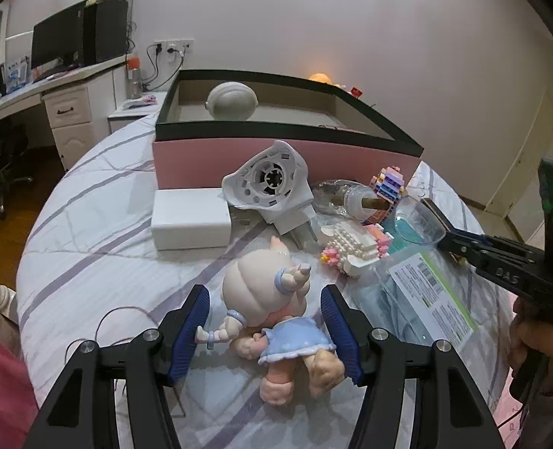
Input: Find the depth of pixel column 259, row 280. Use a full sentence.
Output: Looking through the camera, pixel column 259, row 280 is about 98 millimetres away.
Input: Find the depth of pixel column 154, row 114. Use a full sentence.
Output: Looking through the camera, pixel column 154, row 114 is about 277 millimetres away.
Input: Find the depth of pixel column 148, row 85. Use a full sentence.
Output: Looking through the camera, pixel column 148, row 85 is about 1085 millimetres away.
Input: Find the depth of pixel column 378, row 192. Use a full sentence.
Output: Looking through the camera, pixel column 378, row 192 is about 173 millimetres away.
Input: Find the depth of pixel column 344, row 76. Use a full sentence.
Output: Looking through the camera, pixel column 344, row 76 is about 1199 millimetres away.
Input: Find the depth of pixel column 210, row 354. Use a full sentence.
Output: Looking through the camera, pixel column 210, row 354 is about 98 millimetres away.
